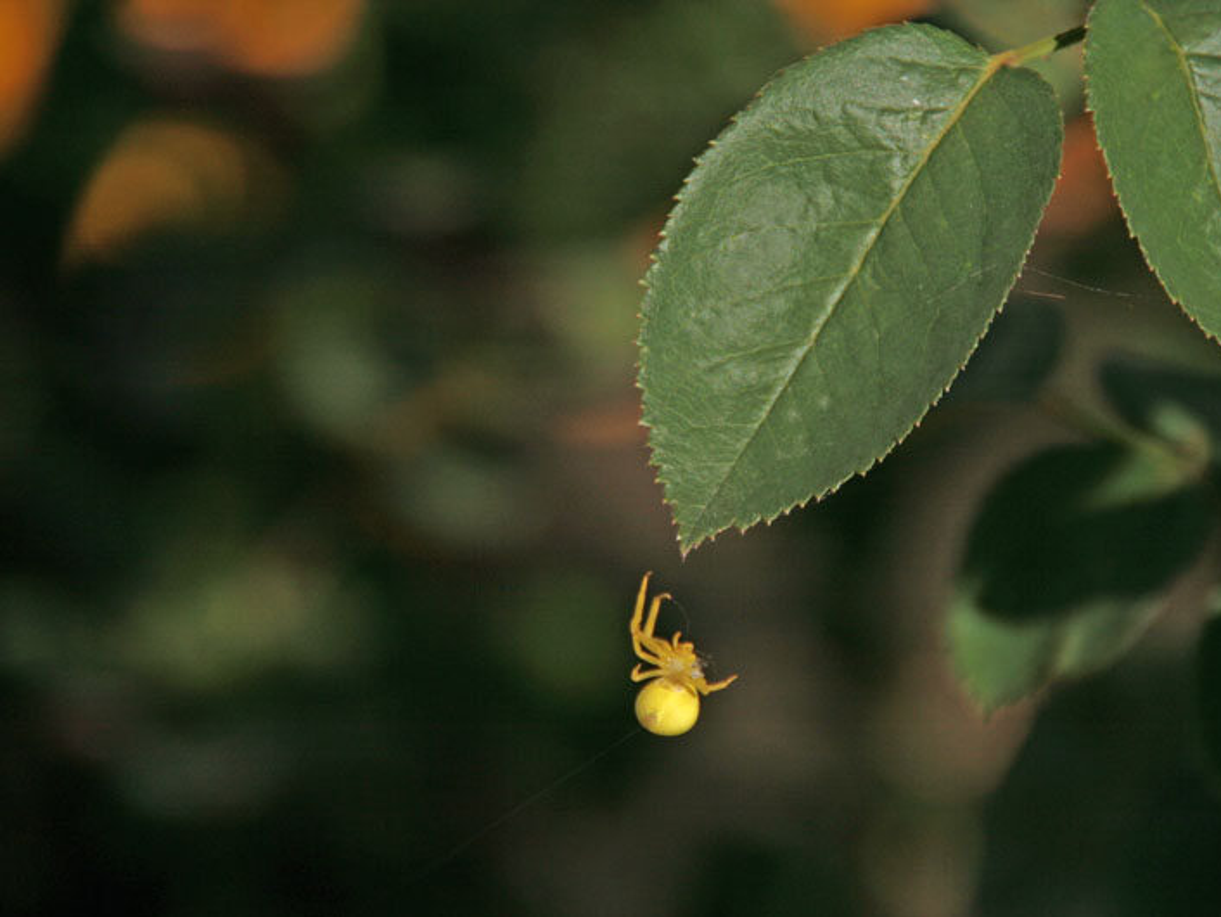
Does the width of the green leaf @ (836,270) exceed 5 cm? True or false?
false
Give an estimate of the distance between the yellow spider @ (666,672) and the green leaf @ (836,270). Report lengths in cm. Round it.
7 cm
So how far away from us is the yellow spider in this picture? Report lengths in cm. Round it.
21 cm
